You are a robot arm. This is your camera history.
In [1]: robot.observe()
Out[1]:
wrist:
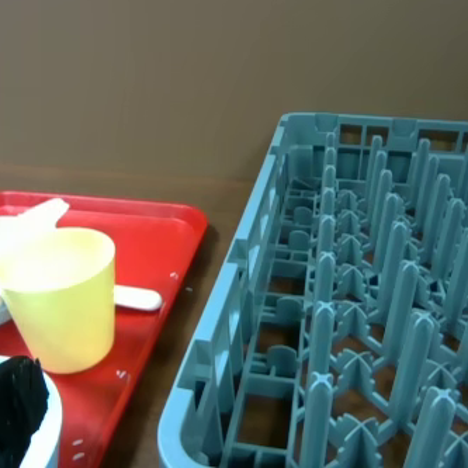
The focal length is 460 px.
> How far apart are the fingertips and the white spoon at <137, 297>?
~304 millimetres
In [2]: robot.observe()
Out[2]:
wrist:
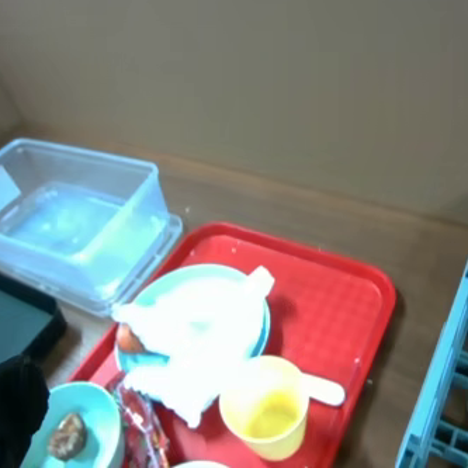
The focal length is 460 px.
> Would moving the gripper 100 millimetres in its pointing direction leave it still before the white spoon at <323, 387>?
yes
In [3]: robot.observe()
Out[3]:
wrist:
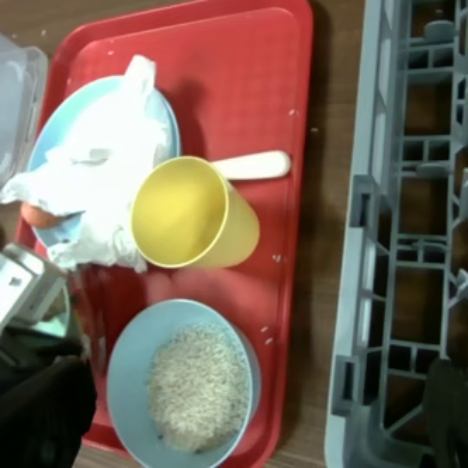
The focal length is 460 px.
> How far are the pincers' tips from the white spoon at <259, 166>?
~283 millimetres
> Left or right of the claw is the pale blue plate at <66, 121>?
left
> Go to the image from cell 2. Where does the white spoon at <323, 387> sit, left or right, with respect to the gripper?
right
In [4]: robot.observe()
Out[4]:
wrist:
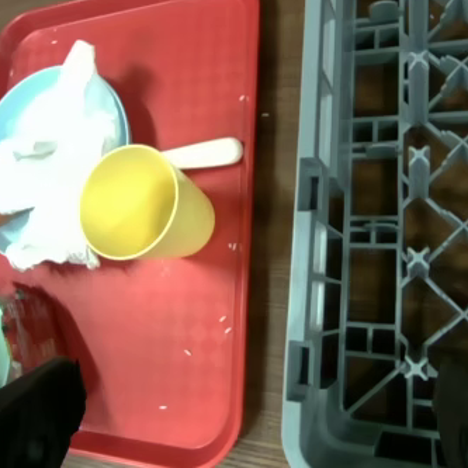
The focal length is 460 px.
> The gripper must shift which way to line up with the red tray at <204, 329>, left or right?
left
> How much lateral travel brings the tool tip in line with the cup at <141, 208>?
89 millimetres to the left
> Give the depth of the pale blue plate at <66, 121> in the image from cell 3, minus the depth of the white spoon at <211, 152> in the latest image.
111 millimetres
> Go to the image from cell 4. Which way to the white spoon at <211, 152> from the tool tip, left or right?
left
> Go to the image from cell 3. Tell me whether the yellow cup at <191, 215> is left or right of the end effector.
left
